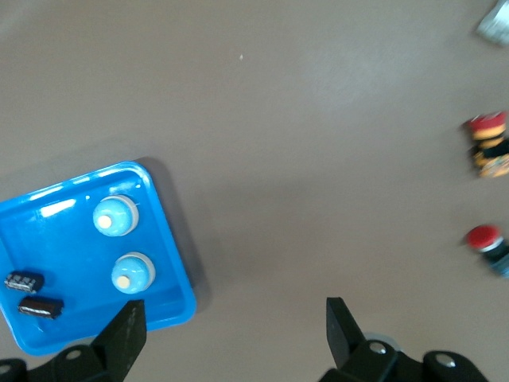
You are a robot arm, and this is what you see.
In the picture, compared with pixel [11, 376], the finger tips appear higher.
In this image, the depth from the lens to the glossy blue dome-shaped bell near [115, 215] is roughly 450 millimeters.
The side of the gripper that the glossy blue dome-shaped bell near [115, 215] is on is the left.
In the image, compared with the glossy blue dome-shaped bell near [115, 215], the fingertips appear lower.
